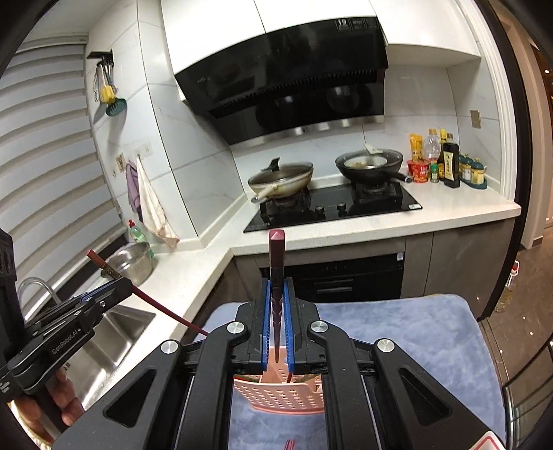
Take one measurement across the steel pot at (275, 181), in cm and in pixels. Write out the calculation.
Real span ≈ 30.0 cm
Edge pixels: (248, 183), (312, 171)
Span in the image = √((312 − 248)² + (183 − 171)²) = 65 px
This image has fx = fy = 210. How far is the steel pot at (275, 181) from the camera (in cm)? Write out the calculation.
Distance = focal length × real span / span in the image = 210 × 30.0 / 65 = 96.9 cm
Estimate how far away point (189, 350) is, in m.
0.068
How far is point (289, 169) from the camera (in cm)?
94.4
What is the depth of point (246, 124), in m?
1.025
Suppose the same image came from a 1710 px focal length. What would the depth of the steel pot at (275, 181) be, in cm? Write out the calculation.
Distance = focal length × real span / span in the image = 1710 × 30.0 / 65 = 789.2 cm
